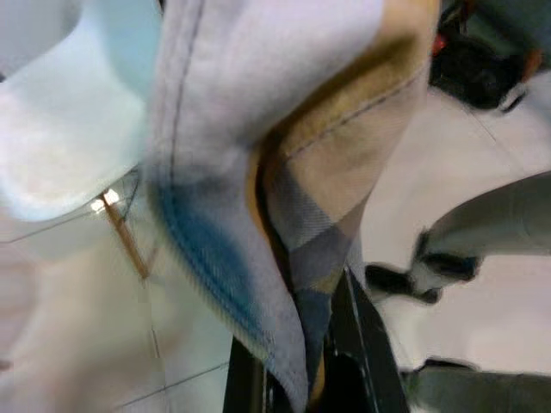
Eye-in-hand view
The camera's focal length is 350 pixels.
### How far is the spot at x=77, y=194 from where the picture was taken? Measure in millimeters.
677 millimeters

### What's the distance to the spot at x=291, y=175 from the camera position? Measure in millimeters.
61 millimeters

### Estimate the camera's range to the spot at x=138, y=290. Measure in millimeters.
957 millimeters

